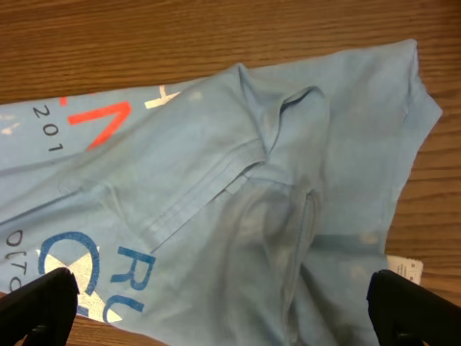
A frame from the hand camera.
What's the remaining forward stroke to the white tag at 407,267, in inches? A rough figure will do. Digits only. 4
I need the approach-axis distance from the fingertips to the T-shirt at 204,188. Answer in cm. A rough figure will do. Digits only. 14
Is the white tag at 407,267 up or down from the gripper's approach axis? down
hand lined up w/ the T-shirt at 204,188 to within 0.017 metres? no
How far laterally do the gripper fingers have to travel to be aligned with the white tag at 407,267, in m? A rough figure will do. right 0.12
